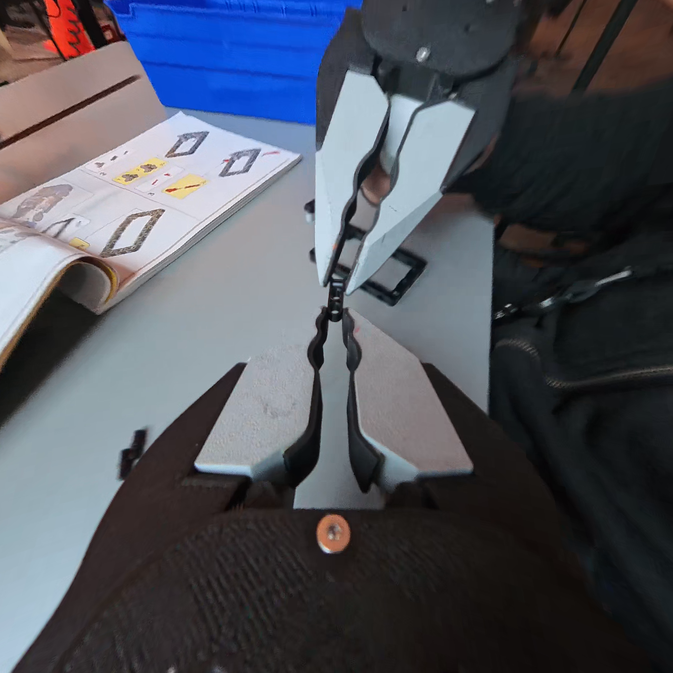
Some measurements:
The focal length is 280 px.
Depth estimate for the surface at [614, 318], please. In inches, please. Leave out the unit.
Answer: 7.0
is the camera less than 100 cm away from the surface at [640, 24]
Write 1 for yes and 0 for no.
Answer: 0
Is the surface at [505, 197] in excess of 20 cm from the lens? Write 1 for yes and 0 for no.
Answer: 1
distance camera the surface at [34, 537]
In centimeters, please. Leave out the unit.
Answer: 14.1
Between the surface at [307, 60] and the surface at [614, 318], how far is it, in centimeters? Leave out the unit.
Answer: 40.2
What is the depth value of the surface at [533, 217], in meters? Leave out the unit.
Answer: 0.268
